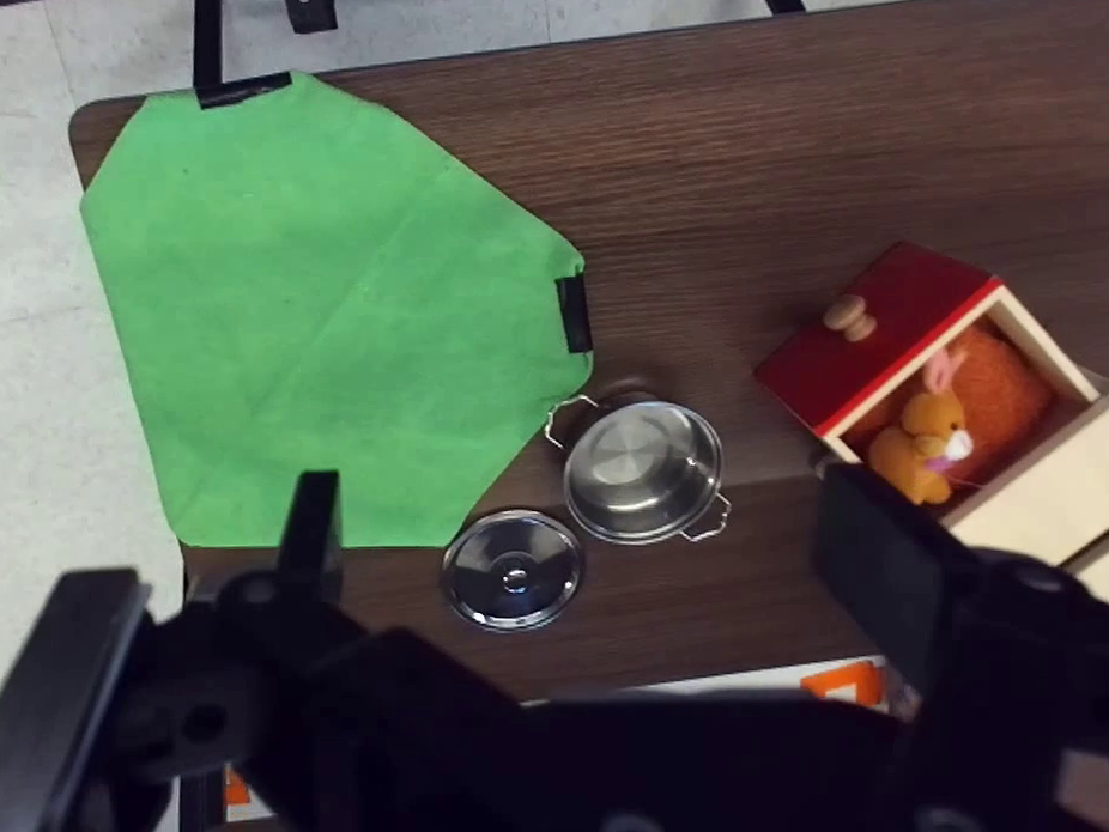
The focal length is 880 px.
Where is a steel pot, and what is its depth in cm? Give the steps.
Pixel: (641, 471)
Edges: (564, 471), (722, 464)
Apparent size = √((722 − 564)² + (471 − 464)²) = 158 px
True size ≈ 9.4 cm
Depth = focal length × true size ÷ apparent size = 880 × 9.4 ÷ 158 = 52.4 cm
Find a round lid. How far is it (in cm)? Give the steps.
Pixel: (514, 572)
Edges: (442, 570), (583, 570)
Apparent size = 583 − 442 = 141 px
True size ≈ 9.3 cm
Depth = focal length × true size ÷ apparent size = 880 × 9.3 ÷ 141 = 58.0 cm
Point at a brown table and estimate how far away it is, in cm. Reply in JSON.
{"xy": [782, 127], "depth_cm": 46.9}
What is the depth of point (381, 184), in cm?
46.5
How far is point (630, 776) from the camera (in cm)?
7.4
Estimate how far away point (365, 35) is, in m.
1.054
